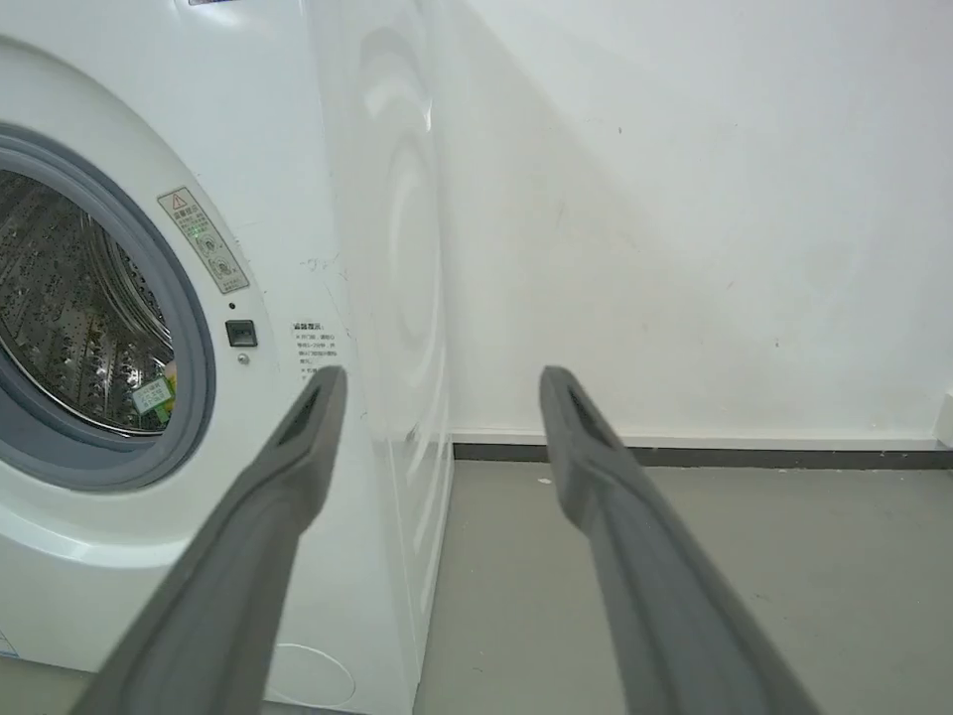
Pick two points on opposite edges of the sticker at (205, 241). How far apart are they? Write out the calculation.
True size ≈ 8.2 cm
Opposite edges: (171, 192), (239, 289)
Apparent size = √((239 − 171)² + (289 − 192)²) = 118 px
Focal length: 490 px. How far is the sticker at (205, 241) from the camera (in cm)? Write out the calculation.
Distance from the camera = focal length × true size / apparent size = 490 × 8.2 / 118 = 34.1 cm
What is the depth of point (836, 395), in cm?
83.3
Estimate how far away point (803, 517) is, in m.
0.784
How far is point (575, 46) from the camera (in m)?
0.689
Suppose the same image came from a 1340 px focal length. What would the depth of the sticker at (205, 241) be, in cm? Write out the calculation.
Distance from the camera = focal length × true size / apparent size = 1340 × 8.2 / 118 = 93.1 cm
